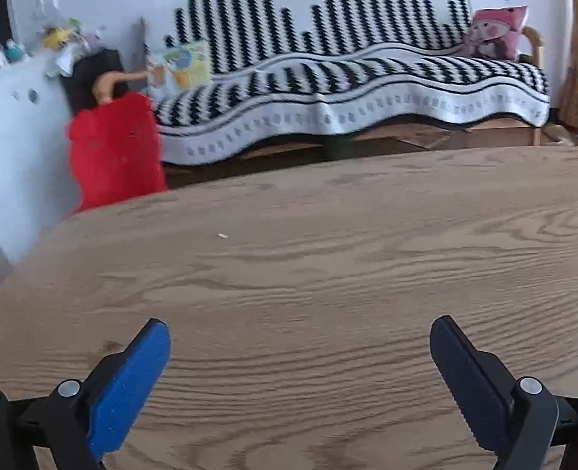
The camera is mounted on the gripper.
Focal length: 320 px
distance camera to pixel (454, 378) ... 8.4 cm
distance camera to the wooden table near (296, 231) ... 32.7 cm
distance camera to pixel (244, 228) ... 34.6 cm
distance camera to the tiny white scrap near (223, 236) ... 34.1 cm
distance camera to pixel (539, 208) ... 28.5 cm
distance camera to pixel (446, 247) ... 26.9 cm
